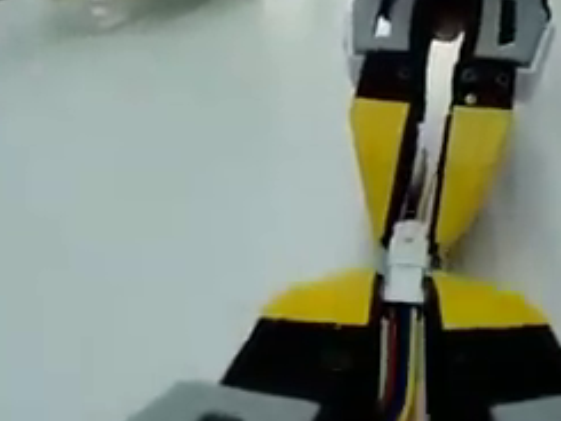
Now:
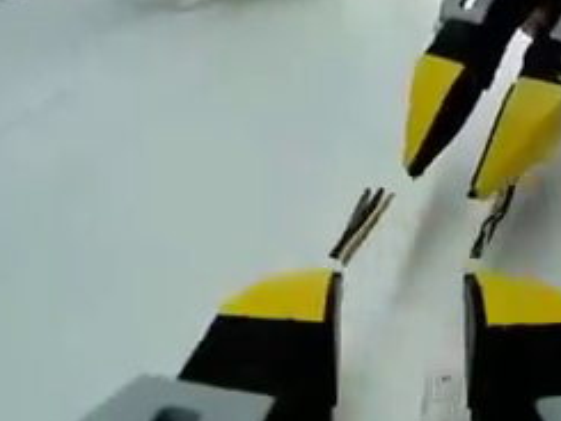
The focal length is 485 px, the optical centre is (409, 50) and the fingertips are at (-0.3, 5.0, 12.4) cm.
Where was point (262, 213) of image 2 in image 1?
[207, 237]
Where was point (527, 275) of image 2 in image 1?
[484, 277]
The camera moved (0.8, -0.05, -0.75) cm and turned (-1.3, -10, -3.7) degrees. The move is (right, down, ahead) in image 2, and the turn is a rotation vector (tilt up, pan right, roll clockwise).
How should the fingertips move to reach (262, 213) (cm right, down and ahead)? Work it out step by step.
In image 1: (207, 237)
Lens distortion: too large to triangulate
Depth ≈ 23.0 cm
Right of the camera ≈ -7.5 cm
Down from the camera ≈ 8.4 cm
From the fingertips = (right, down, depth) - fingertips = (-7.5, 8.4, 23.0) - (-0.3, 5.0, 12.4) = (-7.2, 3.4, 10.6) cm
Between the fingers? no
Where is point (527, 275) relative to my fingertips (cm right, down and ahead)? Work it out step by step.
In image 1: (484, 277)
Lens distortion: too large to triangulate
Depth ≈ 18.9 cm
Right of the camera ≈ 5.1 cm
Down from the camera ≈ 9.8 cm
From the fingertips = (right, down, depth) - fingertips = (5.1, 9.8, 18.9) - (-0.3, 5.0, 12.4) = (5.4, 4.8, 6.5) cm
Between the fingers? no
